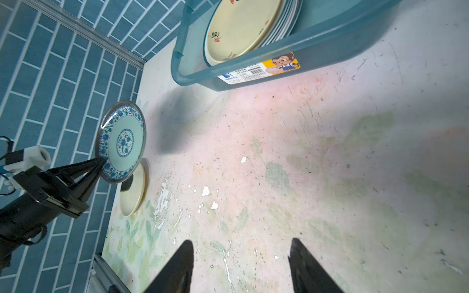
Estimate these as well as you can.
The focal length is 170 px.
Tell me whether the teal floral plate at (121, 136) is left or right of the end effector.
Easy: left.
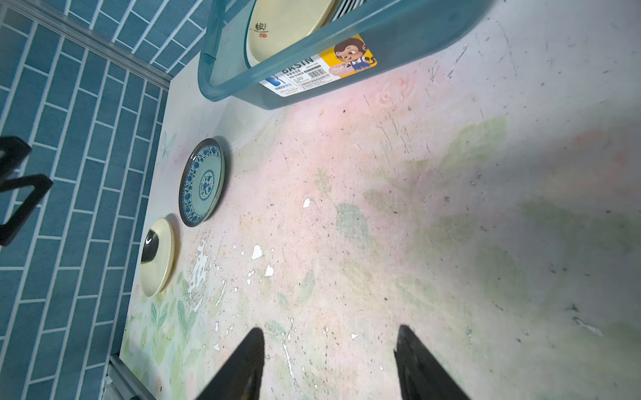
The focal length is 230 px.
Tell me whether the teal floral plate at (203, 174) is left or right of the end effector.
Easy: left.
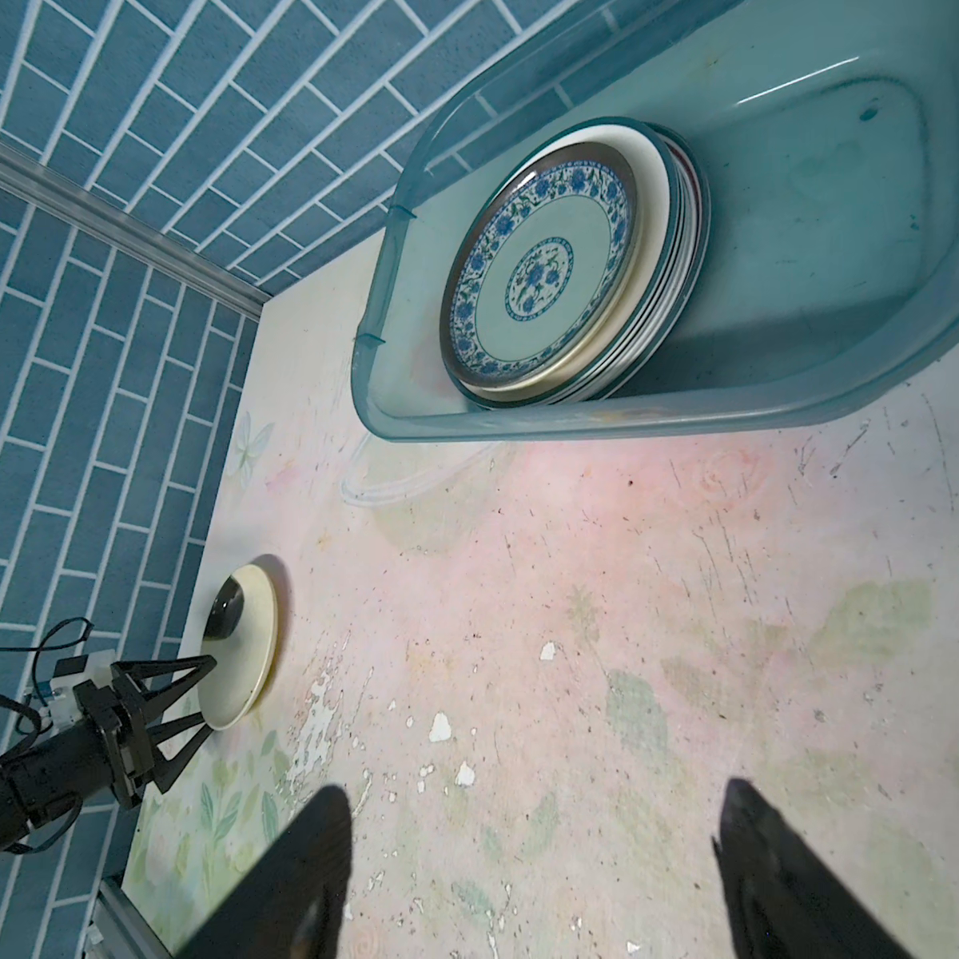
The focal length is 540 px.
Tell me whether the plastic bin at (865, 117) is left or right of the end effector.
Easy: right.
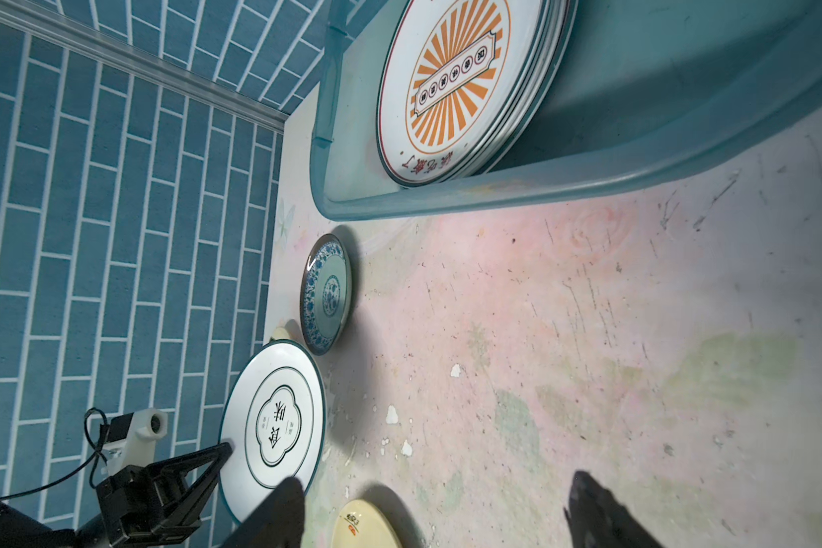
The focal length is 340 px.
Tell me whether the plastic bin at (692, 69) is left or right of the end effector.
Easy: right.
